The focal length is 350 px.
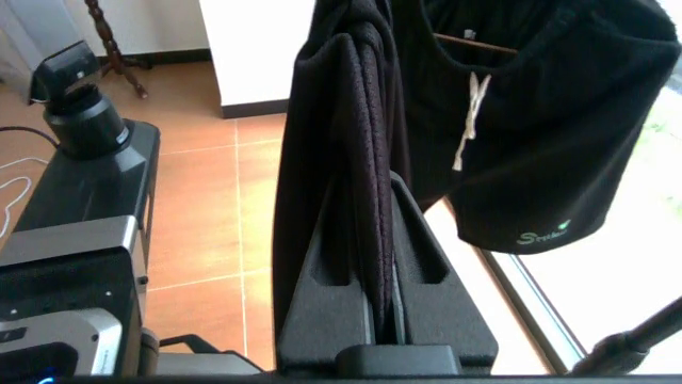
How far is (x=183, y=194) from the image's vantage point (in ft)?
4.91

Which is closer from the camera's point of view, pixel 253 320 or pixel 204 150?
pixel 253 320

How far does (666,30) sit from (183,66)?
8.161ft

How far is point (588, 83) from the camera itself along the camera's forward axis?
1.411ft

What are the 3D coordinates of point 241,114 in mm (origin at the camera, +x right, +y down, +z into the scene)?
(-539, -433, 1892)

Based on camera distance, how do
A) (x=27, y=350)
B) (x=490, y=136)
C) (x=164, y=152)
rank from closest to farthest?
(x=27, y=350) < (x=490, y=136) < (x=164, y=152)

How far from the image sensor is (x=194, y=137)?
1.77 metres

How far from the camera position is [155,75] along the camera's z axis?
7.343 ft

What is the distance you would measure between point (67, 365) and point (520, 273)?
48.46 inches

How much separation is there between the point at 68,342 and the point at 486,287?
1199mm

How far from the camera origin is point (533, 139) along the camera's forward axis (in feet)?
1.65

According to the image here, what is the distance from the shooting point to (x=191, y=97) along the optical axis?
2.03m

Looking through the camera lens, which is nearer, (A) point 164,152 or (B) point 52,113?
(B) point 52,113

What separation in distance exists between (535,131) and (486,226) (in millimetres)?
229

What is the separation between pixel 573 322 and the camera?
3.482ft

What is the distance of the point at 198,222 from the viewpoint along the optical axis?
1391mm

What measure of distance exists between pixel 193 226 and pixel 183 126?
2.382ft

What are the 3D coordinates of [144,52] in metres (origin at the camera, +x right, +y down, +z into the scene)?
(-1.256, -0.906, 2.191)

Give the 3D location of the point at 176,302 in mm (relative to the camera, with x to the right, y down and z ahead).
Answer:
(-553, 371, 1159)

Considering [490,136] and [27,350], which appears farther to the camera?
[490,136]

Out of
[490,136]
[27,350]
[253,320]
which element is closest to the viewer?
[27,350]

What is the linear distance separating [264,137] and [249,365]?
1.18m

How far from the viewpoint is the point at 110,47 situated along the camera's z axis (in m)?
1.93
